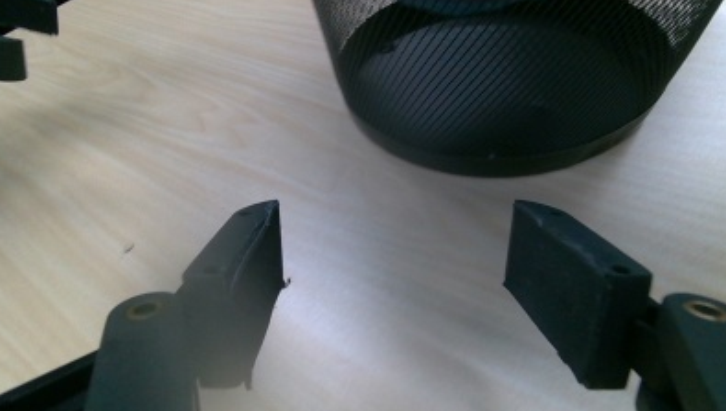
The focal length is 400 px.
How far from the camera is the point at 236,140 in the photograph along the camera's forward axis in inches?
10.14

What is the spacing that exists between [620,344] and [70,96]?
0.401m

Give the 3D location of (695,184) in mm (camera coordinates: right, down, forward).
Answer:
(155, -10, 186)

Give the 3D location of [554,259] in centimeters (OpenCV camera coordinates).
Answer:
(3.9, 1.1, 8.3)

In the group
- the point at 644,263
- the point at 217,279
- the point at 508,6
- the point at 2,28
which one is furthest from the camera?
the point at 2,28

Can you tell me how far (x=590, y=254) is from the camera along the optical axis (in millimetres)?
75

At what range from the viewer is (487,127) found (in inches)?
7.10

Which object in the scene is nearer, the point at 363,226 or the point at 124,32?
the point at 363,226

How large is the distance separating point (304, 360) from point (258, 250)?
0.320 feet

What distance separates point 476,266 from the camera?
178mm

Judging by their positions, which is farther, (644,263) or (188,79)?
(188,79)

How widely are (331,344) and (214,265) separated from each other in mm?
106

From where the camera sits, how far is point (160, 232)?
219mm

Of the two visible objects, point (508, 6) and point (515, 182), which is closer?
point (508, 6)

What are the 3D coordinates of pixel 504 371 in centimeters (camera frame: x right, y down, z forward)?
(5.3, 6.3, 15.0)

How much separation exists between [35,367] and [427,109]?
8.46 inches

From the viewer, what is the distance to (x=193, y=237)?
0.213m

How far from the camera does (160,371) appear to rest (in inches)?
2.07

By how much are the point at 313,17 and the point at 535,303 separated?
32.4 cm

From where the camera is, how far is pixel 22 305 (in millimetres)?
202

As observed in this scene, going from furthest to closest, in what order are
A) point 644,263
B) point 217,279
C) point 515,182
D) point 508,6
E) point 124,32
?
1. point 124,32
2. point 515,182
3. point 644,263
4. point 508,6
5. point 217,279

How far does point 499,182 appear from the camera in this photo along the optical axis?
0.669 ft

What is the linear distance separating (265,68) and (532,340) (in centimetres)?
25.9
